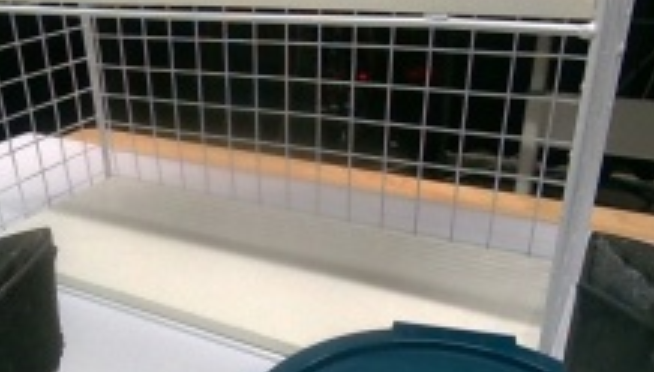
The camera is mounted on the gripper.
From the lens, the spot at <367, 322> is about 37.5 cm away.
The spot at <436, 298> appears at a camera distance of 39.8 cm.
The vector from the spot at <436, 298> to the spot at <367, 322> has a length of 4.9 cm.
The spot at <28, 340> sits 8.1 cm from the camera.
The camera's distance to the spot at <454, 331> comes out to 27.3 cm.
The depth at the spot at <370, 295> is 40.3 cm.
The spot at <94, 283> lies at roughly 41.3 cm from the camera.
